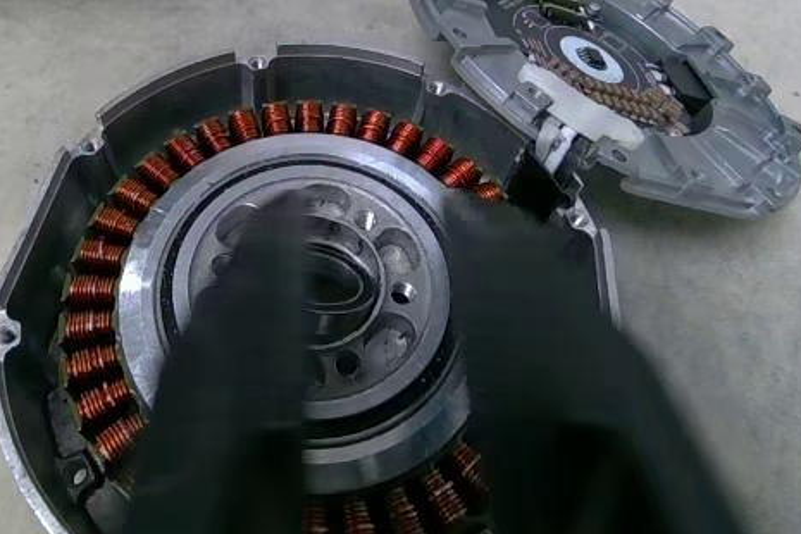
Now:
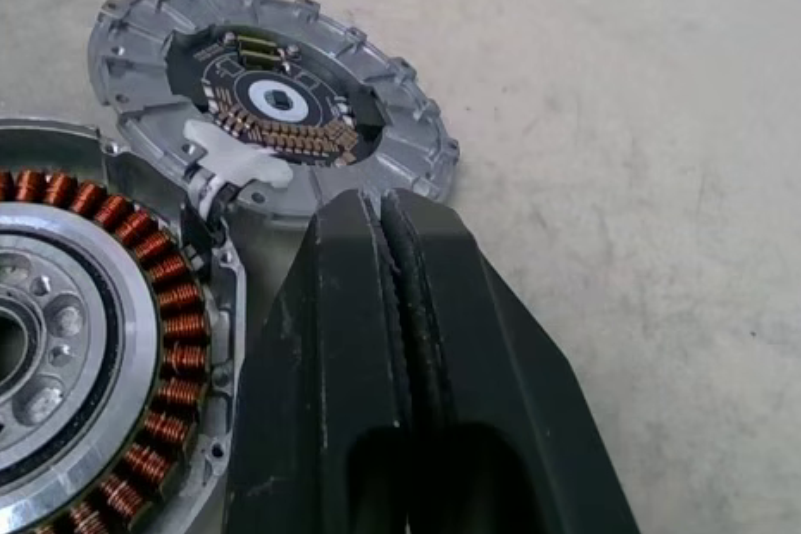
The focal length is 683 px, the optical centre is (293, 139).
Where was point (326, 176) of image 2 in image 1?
[670, 144]
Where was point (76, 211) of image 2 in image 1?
[396, 150]
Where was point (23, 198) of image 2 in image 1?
[339, 132]
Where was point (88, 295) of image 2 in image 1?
[423, 235]
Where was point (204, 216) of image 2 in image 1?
[551, 169]
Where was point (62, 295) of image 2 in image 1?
[390, 231]
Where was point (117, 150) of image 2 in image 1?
[442, 91]
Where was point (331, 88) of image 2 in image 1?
[639, 53]
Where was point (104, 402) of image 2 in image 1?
[453, 357]
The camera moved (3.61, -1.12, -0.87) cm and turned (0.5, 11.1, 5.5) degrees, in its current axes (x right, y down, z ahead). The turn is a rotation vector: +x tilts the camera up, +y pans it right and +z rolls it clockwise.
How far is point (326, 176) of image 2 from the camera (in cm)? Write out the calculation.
Same point in image 1: (670, 144)
Lens distortion: small
Without the rotation = (670, 144) rotated by (-0.5, -11.1, -5.5) degrees = (512, 122)
Disparity in x = 512 - 326 = 186 px
Pixels from centre = 512 - 293 = 219 px
Depth = (focal length × move right - pixels from centre × move ahead) / disparity = (683 × 3.61 - 219 × (-0.87)) / 186 = (2465.63 - (-190.53)) / 186 = 2656.16 / 186 = 14.3 cm
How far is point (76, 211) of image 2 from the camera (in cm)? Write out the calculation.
Same point in image 1: (396, 150)
Lens distortion: small
Without the rotation = (396, 150) rotated by (-0.5, -11.1, -5.5) degrees = (264, 152)
Disparity in x = 264 - 76 = 188 px
Pixels from centre = 264 - 293 = -29 px
Depth = (focal length × move right - pixels from centre × move ahead) / disparity = (683 × 3.61 - (-29) × (-0.87)) / 188 = (2465.63 - 25.23) / 188 = 2440.4 / 188 = 13.0 cm
